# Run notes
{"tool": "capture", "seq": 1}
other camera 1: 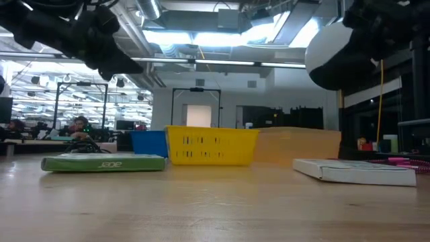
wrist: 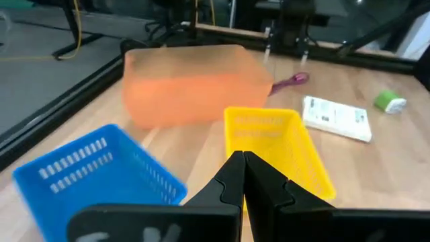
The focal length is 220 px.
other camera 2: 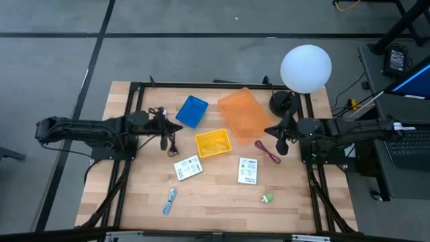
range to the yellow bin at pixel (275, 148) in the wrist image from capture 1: 34.8 cm
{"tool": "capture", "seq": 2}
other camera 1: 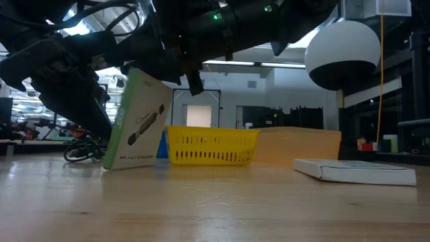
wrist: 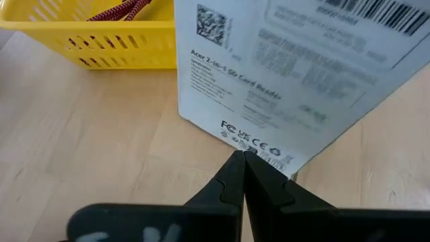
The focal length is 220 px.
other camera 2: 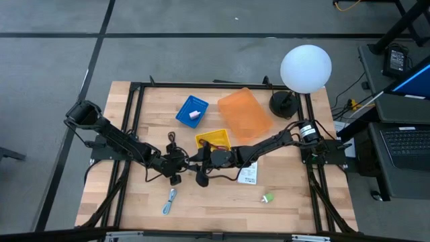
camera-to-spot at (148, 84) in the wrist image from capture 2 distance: 16.5 cm
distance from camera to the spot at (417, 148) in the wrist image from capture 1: 37.5 cm
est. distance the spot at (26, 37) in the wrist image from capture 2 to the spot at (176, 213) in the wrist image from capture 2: 22.3 cm
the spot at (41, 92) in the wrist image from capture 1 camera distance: 190.8 cm
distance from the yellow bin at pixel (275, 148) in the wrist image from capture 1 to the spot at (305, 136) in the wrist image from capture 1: 6.4 cm
